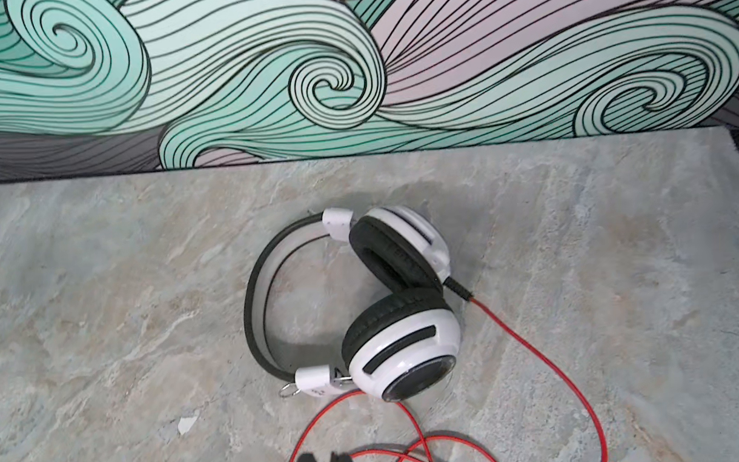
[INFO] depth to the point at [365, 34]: 0.425 metres.
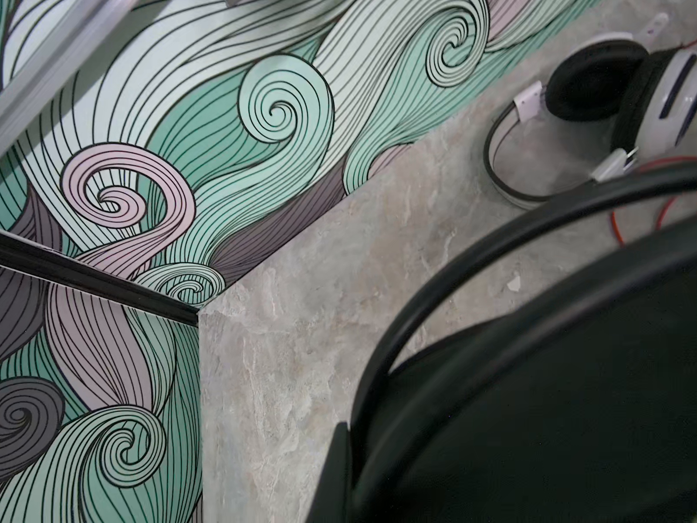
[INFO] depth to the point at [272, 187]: 0.554 metres.
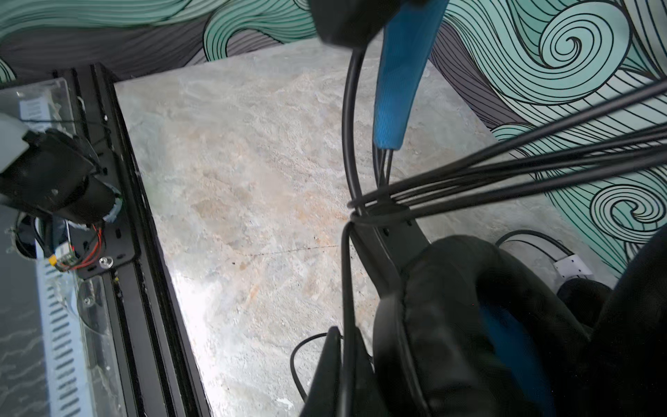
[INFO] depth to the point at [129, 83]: 0.470 metres.
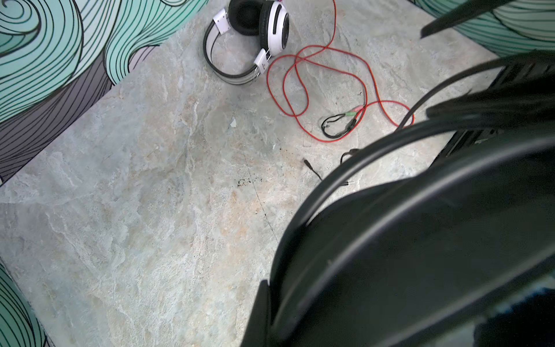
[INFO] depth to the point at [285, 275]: 0.075 metres.
